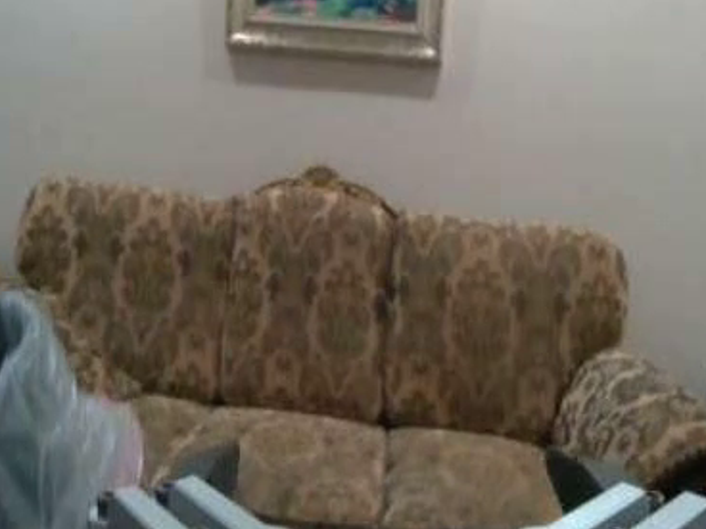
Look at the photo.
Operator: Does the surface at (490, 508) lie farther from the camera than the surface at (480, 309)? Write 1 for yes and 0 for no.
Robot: 0
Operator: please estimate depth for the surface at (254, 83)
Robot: 2.37 m
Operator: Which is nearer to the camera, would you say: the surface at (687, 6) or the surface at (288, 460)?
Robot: The surface at (288, 460)
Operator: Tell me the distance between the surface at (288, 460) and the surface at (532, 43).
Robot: 1.45 m
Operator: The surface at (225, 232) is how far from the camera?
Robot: 2.14 m
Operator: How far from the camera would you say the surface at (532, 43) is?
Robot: 2.27 m
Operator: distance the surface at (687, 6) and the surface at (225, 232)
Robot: 1.75 m
